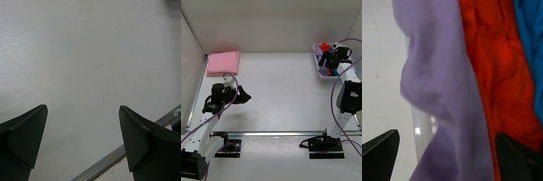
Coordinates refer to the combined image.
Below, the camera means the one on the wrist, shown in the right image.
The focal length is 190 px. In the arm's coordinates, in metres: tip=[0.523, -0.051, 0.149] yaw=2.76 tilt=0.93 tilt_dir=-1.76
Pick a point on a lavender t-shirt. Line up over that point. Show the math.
Lavender t-shirt: pixel (444, 108)
Going straight down, the gripper lands at: (471, 129)
Offset right in the picture ≈ -0.006 m
Offset up in the picture ≈ 0.023 m
Picture right, in the arm's axes = (cos(yaw), sin(yaw)) = (cos(2.76), sin(2.76)) = (-0.928, 0.372)
Picture up, in the arm's axes = (-sin(yaw), cos(yaw)) = (-0.372, -0.928)
Move = offset right × picture right + offset up × picture up = -0.006 × (-0.928, 0.372) + 0.023 × (-0.372, -0.928) = (-0.003, -0.024) m
Target = tip + move = (0.523, -0.051) + (-0.003, -0.024) = (0.520, -0.075) m
Length of the move = √((-0.003)² + (-0.024)²) = 0.024 m
Lined up already (within 0.02 m)? 0.024 ≥ 0.02, so no
